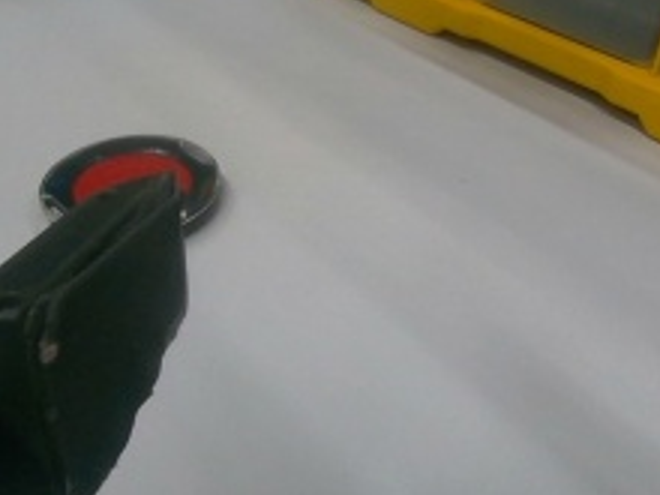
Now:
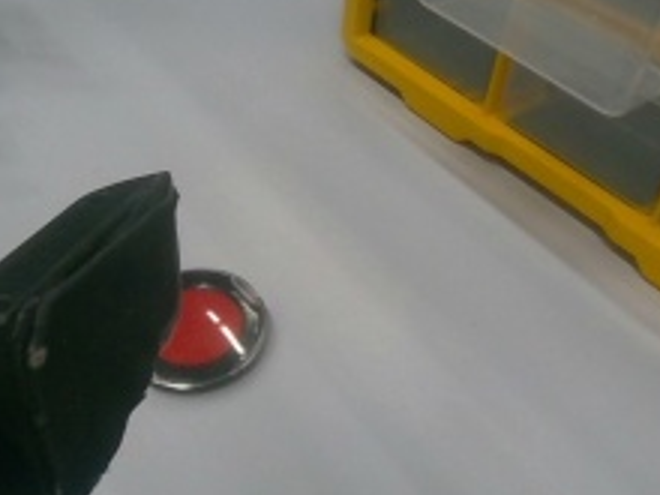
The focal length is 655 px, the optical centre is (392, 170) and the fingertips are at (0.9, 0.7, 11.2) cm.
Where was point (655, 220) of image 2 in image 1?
[656, 71]
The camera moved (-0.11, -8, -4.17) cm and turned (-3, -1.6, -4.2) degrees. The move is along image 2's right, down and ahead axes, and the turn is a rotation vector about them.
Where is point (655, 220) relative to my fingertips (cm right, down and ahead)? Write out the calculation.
Match in image 1: (656, 71)
Lens distortion: small
With the camera's turn undone = (656, 71) rotated by (3, 1.6, 4.2) degrees = (688, 55)
Parallax in y = 55 - 220 = -165 px
Pixels from centre = 55 - 170 = -115 px
Depth = (focal length × move down - pixels from centre × move ahead) / parallax = (655 × (-8) - (-115) × (-4.17)) / (-165) = (-5240 - 479.55) / (-165) = -5719.55 / (-165) = 34.7 cm
Right of the camera = (x - centre x) × depth / focal length = (655 - 392) × 34.7 / 655 = 13.9 cm
Down from the camera = (y - centre y) × depth / focal length = (220 - 170) × 34.7 / 655 = 2.6 cm
Offset = (right, down, depth) - fingertips = (13.9, 2.6, 34.7) - (0.9, 0.7, 11.2) = (13.0, 1.9, 23.5) cm
Between the fingers? no
